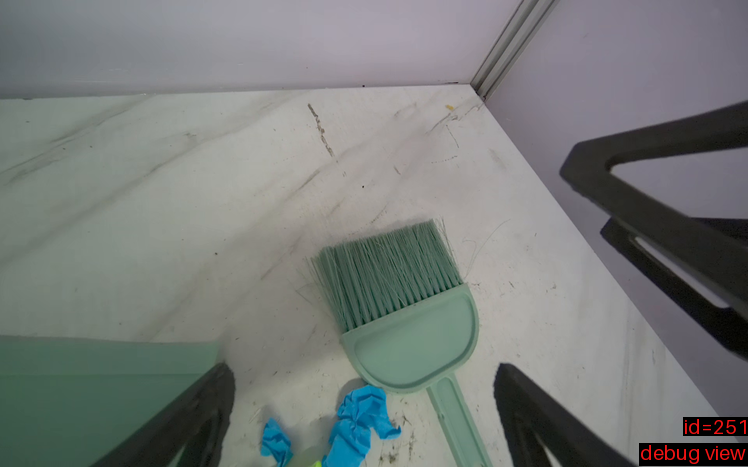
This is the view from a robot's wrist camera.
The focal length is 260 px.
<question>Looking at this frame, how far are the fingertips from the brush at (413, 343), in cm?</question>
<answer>12.0cm.</answer>
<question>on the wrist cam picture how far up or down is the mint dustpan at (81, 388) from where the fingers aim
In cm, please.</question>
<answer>4.6cm down.</answer>
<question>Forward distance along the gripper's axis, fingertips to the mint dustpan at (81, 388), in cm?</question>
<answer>3.1cm.</answer>
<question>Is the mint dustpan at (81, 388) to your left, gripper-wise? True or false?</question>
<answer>True.</answer>
